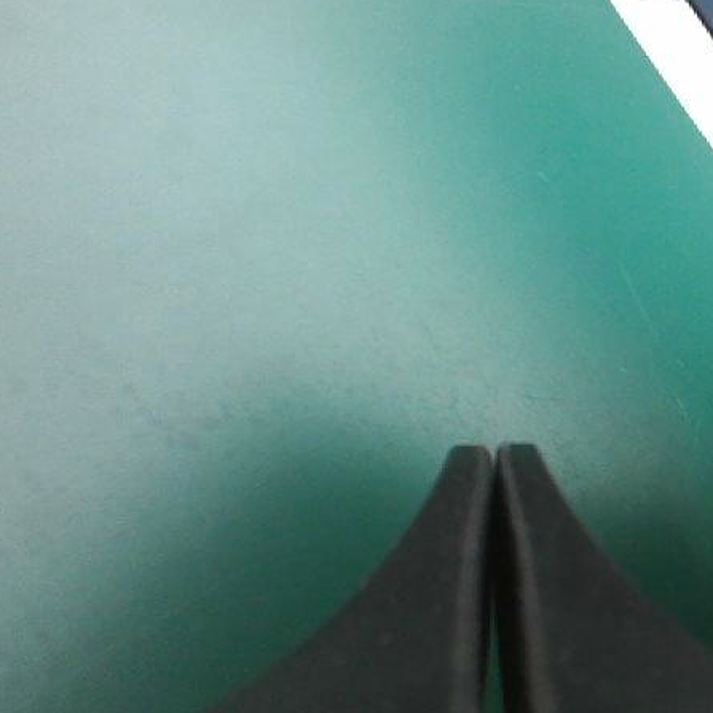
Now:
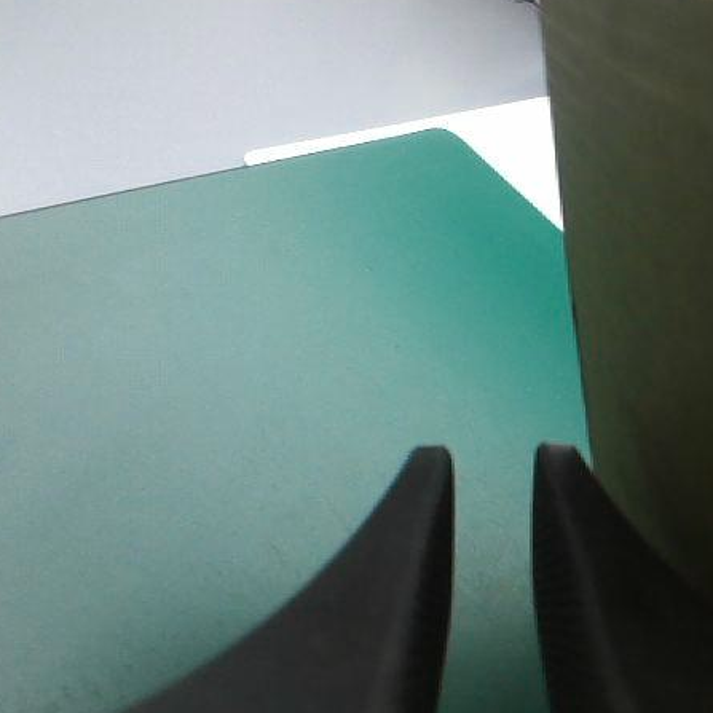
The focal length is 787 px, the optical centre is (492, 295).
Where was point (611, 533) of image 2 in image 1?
on the gripper
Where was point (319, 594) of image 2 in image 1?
on the gripper
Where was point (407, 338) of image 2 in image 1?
[544, 161]
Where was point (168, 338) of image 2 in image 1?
[320, 83]
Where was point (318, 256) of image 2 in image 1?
[463, 50]
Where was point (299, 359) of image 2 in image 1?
[444, 147]
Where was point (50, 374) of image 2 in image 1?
[203, 78]
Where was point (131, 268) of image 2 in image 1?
out of view
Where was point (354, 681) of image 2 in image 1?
on the gripper
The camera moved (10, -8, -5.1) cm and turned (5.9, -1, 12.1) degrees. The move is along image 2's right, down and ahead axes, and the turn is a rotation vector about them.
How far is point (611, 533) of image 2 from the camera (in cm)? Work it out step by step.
Match in image 1: it moves with the camera, so can't triangulate
Depth: about 9.0 cm
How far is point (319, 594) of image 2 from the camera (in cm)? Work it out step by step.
Match in image 1: it moves with the camera, so can't triangulate
Depth: about 7.8 cm
